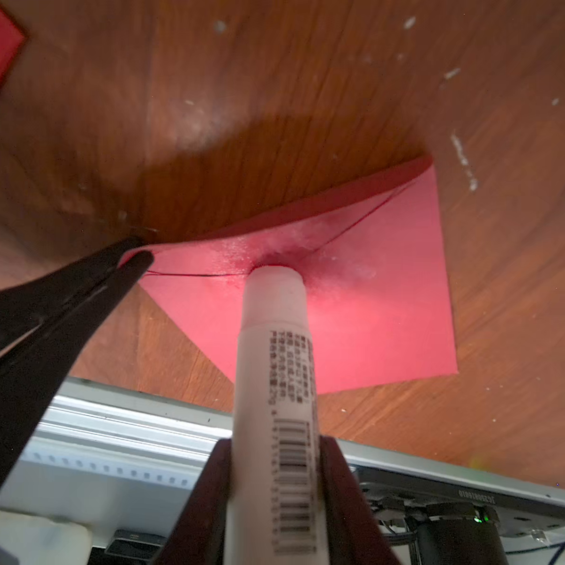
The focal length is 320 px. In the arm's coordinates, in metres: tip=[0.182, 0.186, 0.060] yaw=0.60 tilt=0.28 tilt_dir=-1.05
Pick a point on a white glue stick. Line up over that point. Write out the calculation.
White glue stick: at (274, 511)
Going straight down, the gripper lands at: (285, 318)
Offset right in the image ≈ -0.001 m
Offset up in the image ≈ 0.020 m (as if seen from straight overhead; perspective puts the point's pixel below the landing spot)
Image right, in the arm's axes = (cos(yaw), sin(yaw)) = (cos(0.60), sin(0.60)) = (0.825, 0.565)
Image up, in the arm's axes = (-sin(yaw), cos(yaw)) = (-0.565, 0.825)
Move = offset right × image right + offset up × image up = -0.001 × (0.825, 0.565) + 0.020 × (-0.565, 0.825) = (-0.012, 0.016) m
New position = tip + move = (0.182, 0.186) + (-0.012, 0.016) = (0.170, 0.202) m
Length of the move = √((-0.012)² + 0.016²) = 0.02000 m
Already lined up (within 0.02 m)? 0.02000 ≥ 0.02, so no
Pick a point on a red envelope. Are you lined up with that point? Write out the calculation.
Red envelope: at (359, 236)
Going straight down, the gripper lands at: (285, 318)
Offset right in the image ≈ 0.024 m
Offset up in the image ≈ 0.040 m
Image right, in the arm's axes = (cos(yaw), sin(yaw)) = (cos(0.60), sin(0.60)) = (0.825, 0.565)
Image up, in the arm's axes = (-sin(yaw), cos(yaw)) = (-0.565, 0.825)
Move = offset right × image right + offset up × image up = 0.024 × (0.825, 0.565) + 0.040 × (-0.565, 0.825) = (-0.003, 0.047) m
New position = tip + move = (0.182, 0.186) + (-0.003, 0.047) = (0.179, 0.233) m
Length of the move = √((-0.003)² + 0.047²) = 0.047 m
Lined up (within 0.02 m)? 0.047 ≥ 0.02, so no
